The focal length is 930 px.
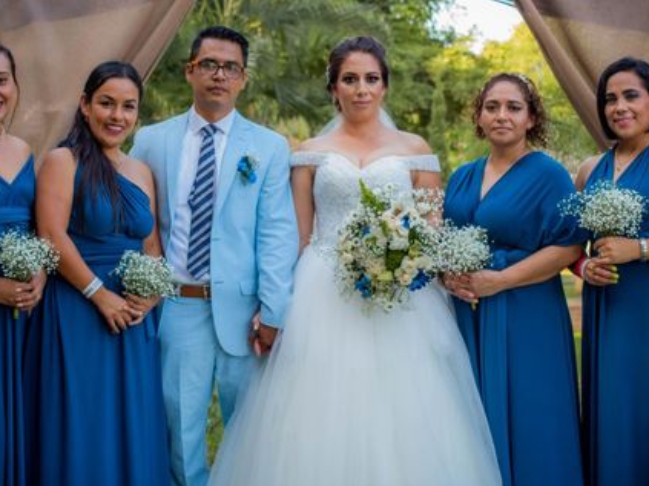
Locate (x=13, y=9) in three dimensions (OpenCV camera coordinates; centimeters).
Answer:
(-170, -127, 502)

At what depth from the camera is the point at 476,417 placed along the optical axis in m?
4.52

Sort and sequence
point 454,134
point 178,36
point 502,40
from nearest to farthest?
point 178,36 → point 454,134 → point 502,40

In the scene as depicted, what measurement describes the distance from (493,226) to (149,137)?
1868mm

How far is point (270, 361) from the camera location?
471 cm

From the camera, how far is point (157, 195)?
491 centimetres

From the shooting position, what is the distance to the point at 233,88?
16.3 ft

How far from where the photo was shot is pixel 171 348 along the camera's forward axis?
4.84 metres

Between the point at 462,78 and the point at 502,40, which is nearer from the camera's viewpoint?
the point at 462,78

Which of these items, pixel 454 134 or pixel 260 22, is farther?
pixel 454 134

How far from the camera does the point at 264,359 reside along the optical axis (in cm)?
485

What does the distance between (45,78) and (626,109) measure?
303 cm

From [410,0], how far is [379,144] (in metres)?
20.0

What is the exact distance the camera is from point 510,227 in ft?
15.2

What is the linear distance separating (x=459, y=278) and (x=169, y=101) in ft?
28.3

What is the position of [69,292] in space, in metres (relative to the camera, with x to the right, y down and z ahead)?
(-1.21, 0.23, 4.40)

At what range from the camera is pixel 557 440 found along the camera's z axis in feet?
15.0

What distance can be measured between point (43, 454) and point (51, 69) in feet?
6.73

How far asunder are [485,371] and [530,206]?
0.85 metres

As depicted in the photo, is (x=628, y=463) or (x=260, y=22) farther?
(x=260, y=22)

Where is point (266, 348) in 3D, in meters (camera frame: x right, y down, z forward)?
(-0.30, 0.54, 4.81)

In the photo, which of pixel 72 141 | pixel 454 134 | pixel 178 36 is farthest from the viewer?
pixel 454 134

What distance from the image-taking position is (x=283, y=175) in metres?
4.98
